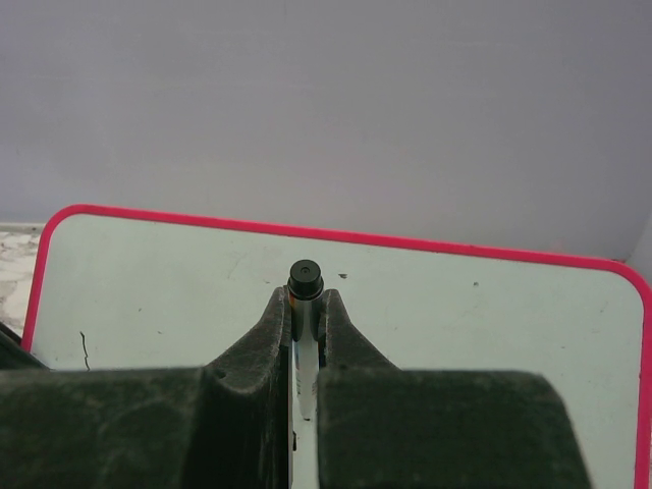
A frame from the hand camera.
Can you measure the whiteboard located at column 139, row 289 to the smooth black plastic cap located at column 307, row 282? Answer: 6 in
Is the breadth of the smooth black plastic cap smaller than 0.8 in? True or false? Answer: true
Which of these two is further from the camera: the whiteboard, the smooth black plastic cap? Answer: the whiteboard
